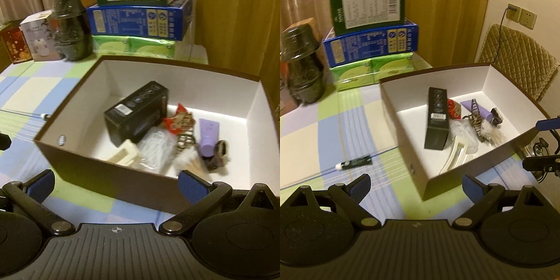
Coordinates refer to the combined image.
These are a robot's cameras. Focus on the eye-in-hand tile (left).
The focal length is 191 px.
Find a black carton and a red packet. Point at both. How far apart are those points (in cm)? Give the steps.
Black carton: pixel (137, 113), depth ≈ 31.5 cm
Red packet: pixel (177, 118), depth ≈ 35.7 cm
Difference across the image ≈ 8.5 cm
Depth difference = 35.7 - 31.5 = 4.2 cm
Total distance = √(difference across the image² + depth difference²) = √(8.5² + 4.2²) = 9.5 cm
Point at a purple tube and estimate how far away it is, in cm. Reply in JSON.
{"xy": [208, 135], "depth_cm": 30.9}
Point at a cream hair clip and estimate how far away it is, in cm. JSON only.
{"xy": [124, 153], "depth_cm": 30.2}
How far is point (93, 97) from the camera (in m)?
0.397
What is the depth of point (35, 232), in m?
0.051
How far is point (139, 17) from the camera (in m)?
0.443
